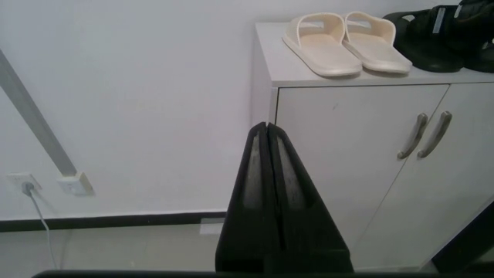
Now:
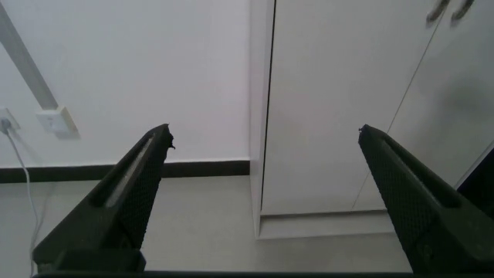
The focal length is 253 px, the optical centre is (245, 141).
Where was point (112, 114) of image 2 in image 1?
[125, 178]
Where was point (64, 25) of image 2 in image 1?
[84, 114]
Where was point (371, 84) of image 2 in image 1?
[353, 195]
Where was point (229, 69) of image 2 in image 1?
[232, 143]
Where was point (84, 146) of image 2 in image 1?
[99, 201]
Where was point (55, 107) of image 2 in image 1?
[74, 173]
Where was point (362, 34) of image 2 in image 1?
[345, 168]
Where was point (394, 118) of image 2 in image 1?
[373, 213]
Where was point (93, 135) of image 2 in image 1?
[108, 193]
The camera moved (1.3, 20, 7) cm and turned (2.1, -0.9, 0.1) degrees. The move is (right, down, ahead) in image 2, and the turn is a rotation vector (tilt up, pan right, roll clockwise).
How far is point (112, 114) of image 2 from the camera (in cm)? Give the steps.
In image 1: (125, 178)
Lens distortion: small
Without the rotation = (125, 178) rotated by (-2.1, 0.9, -0.1) degrees = (129, 187)
Shift in y = 187 - 114 = 73 px
Pixels from centre = 187 - 141 = 46 px
Depth = (focal length · move down - pixels from centre · move ahead) / shift = (253 · 20 - 46 · 7) / 73 = (5060 - 322) / 73 = 4738 / 73 = 64.9 cm
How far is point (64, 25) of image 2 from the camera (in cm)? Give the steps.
In image 1: (84, 114)
Lens distortion: small
Without the rotation = (84, 114) rotated by (-2.1, 0.9, -0.1) degrees = (90, 124)
Shift in y = 124 - 25 = 99 px
Pixels from centre = 124 - 141 = -17 px
Depth = (focal length · move down - pixels from centre · move ahead) / shift = (253 · 20 - (-17) · 7) / 99 = (5060 - (-119)) / 99 = 5179 / 99 = 52.3 cm
